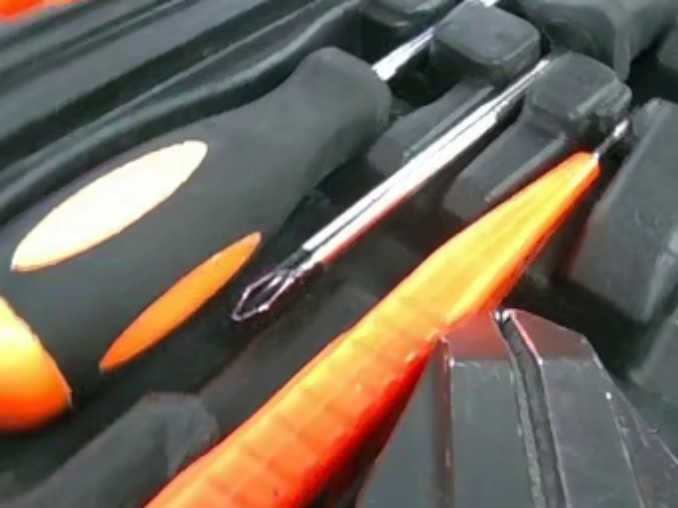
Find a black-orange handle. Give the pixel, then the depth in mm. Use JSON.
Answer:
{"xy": [130, 257], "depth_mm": 105}

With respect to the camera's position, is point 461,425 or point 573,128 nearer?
point 461,425

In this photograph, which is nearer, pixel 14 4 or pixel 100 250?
pixel 100 250

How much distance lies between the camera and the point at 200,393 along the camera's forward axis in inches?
4.44

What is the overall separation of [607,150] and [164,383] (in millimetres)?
86

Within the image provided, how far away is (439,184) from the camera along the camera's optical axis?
0.451 ft

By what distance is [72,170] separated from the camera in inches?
4.74

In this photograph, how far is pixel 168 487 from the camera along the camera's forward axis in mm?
90

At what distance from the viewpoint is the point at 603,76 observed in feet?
0.486

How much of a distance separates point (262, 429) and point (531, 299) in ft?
0.171

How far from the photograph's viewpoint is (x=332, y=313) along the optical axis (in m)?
0.121

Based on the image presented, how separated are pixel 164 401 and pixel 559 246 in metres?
0.068

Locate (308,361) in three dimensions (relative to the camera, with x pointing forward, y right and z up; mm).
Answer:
(115, -4, -16)

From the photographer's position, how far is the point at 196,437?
9.5cm

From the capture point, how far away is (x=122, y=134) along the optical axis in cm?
12.6

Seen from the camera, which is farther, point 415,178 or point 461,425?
point 415,178

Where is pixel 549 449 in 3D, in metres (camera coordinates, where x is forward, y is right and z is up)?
(0.063, 0.017, -0.016)

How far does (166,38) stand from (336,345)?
0.060 metres
